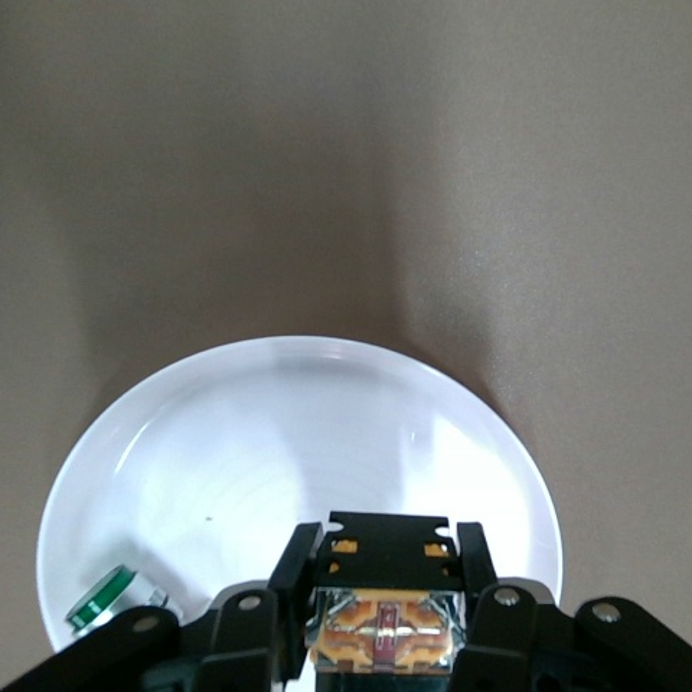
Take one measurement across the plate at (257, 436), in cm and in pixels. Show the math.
True span: about 16.4 cm
Edges: (47, 505), (530, 456)
Span in pixels = sqrt((530 - 47)^2 + (505 - 456)^2) = 485 px
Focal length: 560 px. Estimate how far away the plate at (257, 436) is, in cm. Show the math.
Distance = focal length * true span / span in pixels = 560 * 16.4 / 485 = 18.9 cm
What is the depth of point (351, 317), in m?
0.196
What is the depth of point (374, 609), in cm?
12.0
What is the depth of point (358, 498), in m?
0.207
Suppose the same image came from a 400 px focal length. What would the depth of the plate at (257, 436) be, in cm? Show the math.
Distance = focal length * true span / span in pixels = 400 * 16.4 / 485 = 13.5 cm
